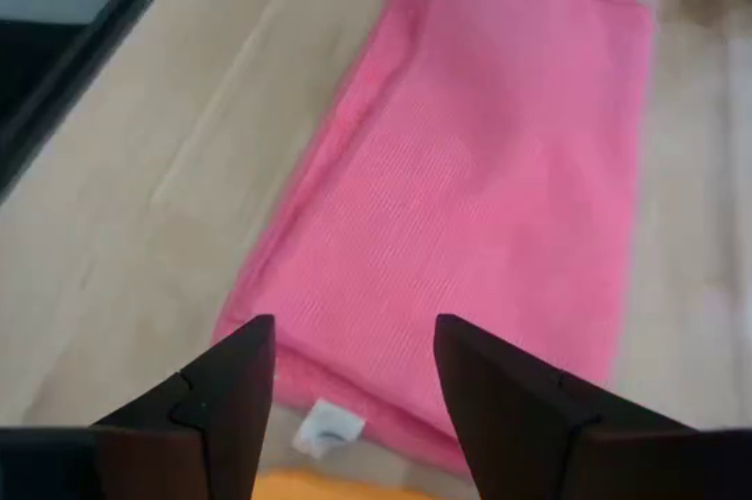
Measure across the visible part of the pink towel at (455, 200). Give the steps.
Physical span: about 15.9 cm
Edges: (315, 142), (626, 272)
Apparent span = sqrt((626 - 315)^2 + (272 - 142)^2) = 337 px
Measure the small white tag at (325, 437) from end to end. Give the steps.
Physical span: about 2.0 cm
Edges: (316, 457), (340, 408)
Apparent span = sqrt((340 - 316)^2 + (457 - 408)^2) = 55 px
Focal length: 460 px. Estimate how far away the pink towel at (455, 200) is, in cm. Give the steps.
Depth = focal length * physical span / apparent span = 460 * 15.9 / 337 = 21.7 cm
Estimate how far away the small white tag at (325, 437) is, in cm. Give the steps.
Depth = focal length * physical span / apparent span = 460 * 2.0 / 55 = 16.7 cm
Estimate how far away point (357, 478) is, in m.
0.166
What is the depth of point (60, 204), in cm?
19.3
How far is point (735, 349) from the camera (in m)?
0.205
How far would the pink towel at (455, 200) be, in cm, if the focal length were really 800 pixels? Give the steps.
Depth = focal length * physical span / apparent span = 800 * 15.9 / 337 = 37.7 cm
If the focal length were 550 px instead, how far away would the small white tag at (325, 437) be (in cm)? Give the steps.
Depth = focal length * physical span / apparent span = 550 * 2.0 / 55 = 20.0 cm
